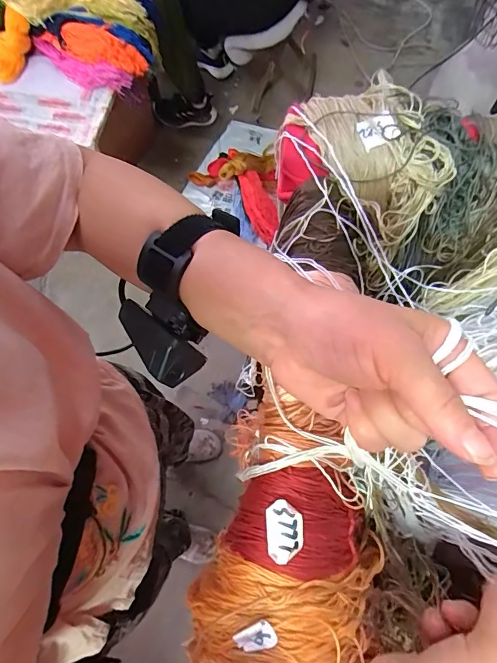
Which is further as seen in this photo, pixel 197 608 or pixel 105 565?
pixel 105 565

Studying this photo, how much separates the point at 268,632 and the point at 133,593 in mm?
246

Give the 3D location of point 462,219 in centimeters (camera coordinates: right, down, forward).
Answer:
(15.5, -8.1, 29.1)

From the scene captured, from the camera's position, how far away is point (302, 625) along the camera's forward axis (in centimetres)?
21.2

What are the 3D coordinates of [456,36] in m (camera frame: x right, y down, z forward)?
(0.981, -1.395, 1.895)

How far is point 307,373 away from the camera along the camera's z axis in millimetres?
191

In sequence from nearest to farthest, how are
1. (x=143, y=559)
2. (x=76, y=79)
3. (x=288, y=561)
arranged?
1. (x=288, y=561)
2. (x=143, y=559)
3. (x=76, y=79)

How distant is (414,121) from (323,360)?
0.202 m

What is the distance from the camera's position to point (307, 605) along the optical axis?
21.5 centimetres

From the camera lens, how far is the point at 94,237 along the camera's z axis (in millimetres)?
276

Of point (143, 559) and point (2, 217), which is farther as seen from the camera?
point (143, 559)

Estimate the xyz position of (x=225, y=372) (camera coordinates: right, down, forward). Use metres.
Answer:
(-0.078, 0.139, 1.346)

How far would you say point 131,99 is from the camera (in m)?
1.013

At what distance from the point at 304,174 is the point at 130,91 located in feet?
3.022

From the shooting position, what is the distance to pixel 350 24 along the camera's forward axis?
2200mm

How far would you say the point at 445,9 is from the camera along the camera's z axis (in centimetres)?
194.9

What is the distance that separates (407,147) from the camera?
10.84 inches

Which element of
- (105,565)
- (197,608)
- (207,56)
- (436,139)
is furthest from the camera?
(207,56)

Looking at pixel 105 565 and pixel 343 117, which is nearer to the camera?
pixel 343 117

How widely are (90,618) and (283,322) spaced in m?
0.340

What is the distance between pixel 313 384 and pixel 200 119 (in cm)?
180.1

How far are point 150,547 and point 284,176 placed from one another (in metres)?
0.378

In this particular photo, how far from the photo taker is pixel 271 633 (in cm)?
20.9
